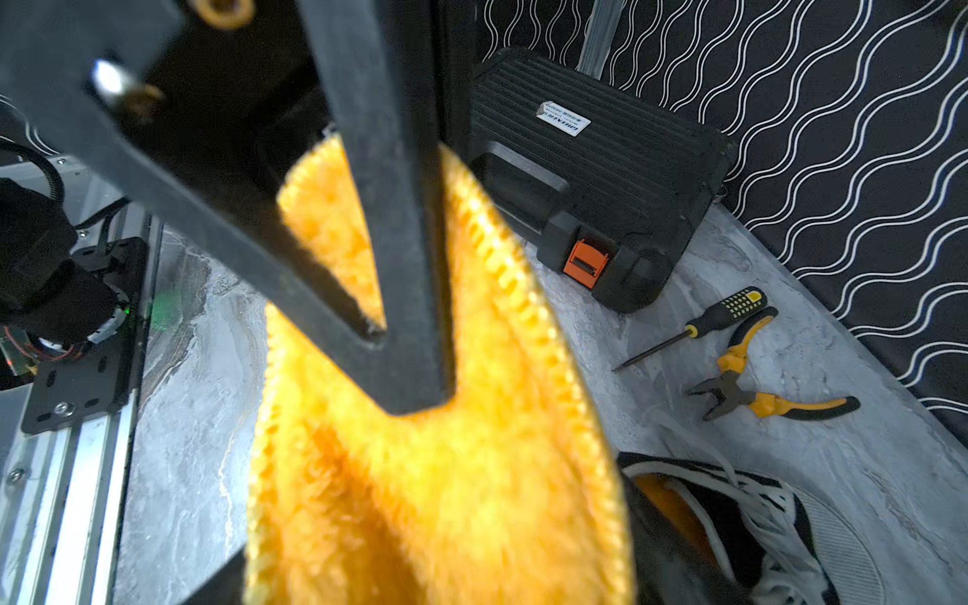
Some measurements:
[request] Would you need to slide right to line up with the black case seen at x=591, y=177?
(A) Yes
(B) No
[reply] A
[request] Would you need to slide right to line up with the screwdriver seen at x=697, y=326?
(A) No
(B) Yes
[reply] B
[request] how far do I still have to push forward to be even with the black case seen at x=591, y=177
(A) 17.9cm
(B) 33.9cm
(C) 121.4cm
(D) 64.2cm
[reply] B
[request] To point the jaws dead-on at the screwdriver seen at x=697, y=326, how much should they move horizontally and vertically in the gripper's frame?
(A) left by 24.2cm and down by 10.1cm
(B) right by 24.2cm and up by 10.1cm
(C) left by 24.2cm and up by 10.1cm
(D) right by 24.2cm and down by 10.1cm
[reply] D
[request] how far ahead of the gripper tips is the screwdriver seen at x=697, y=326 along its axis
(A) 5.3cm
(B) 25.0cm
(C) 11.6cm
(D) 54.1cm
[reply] B
